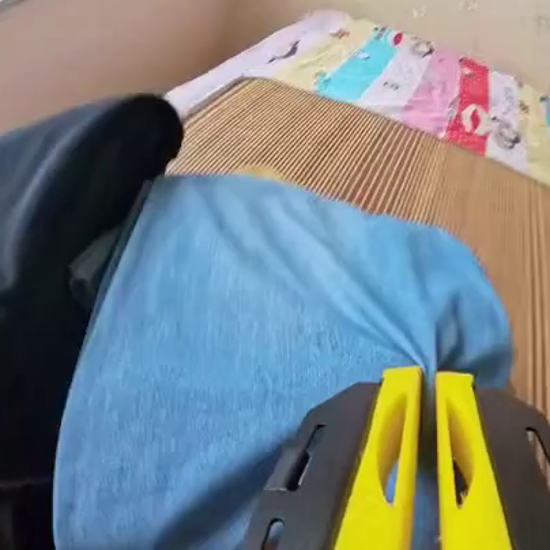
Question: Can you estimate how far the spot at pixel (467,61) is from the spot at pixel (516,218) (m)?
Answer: 0.858 m

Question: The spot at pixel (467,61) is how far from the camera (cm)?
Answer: 113.9 cm

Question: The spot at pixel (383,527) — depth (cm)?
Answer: 6.2 cm

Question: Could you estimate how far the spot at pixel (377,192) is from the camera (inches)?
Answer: 23.4 in

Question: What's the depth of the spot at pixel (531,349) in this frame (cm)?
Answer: 42.1 cm

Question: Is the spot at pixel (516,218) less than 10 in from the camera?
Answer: Nope

